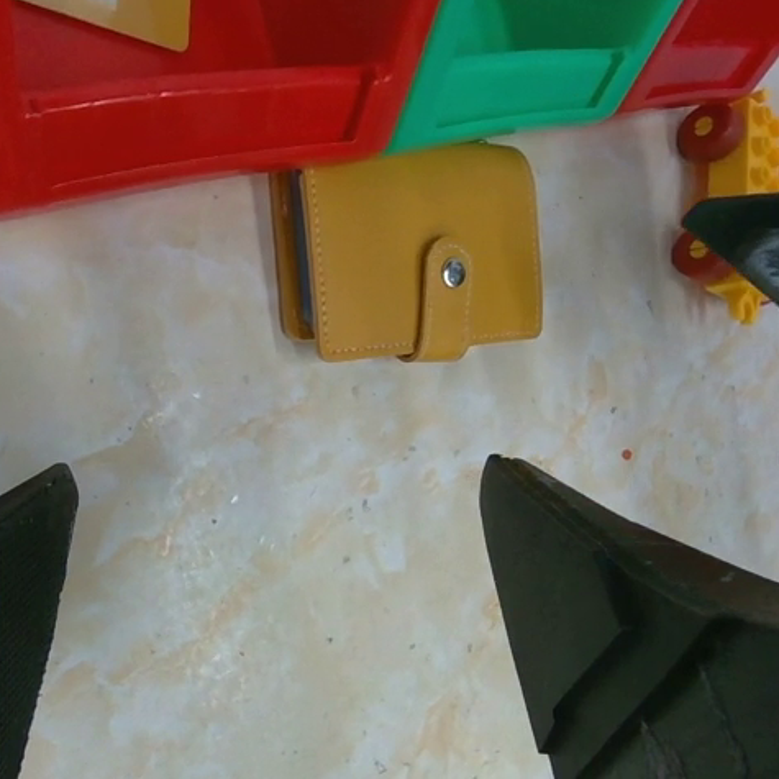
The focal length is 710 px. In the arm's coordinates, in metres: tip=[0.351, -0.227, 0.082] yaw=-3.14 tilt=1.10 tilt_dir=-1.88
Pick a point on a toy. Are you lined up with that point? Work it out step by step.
Toy: at (733, 132)
Where the gripper would land if lowered vertically: (169, 479)
Error right in the picture ~ 0.273 m
Error up in the picture ~ 0.171 m
Picture right, in the arm's axes = (cos(yaw), sin(yaw)) = (cos(-3.14), sin(-3.14)) = (-1.000, -0.002)
Picture up, in the arm's axes = (-sin(yaw), cos(yaw)) = (0.002, -1.000)
Move = error right * picture right + error up * picture up = 0.273 * (-1.000, -0.002) + 0.171 * (0.002, -1.000) = (-0.273, -0.172) m
New position = tip + move = (0.351, -0.227) + (-0.273, -0.172) = (0.078, -0.399) m
Distance to move = sqrt((-0.273)**2 + (-0.172)**2) = 0.323 m
Lined up (within 0.02 m)? 0.323 >= 0.02, so no
